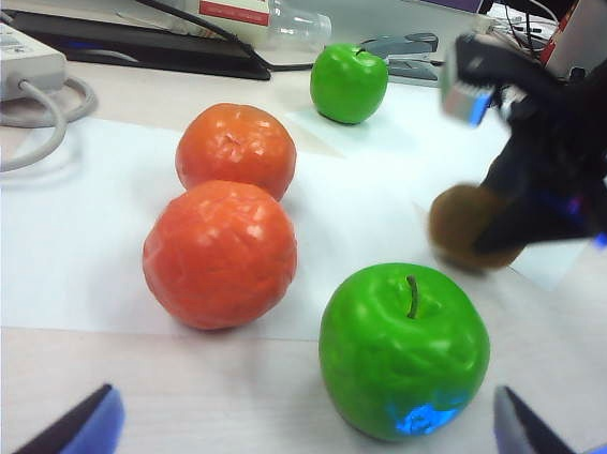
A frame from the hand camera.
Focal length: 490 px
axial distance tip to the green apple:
8.2 cm
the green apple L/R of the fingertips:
right
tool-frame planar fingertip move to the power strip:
23.9 cm left, then 0.0 cm up
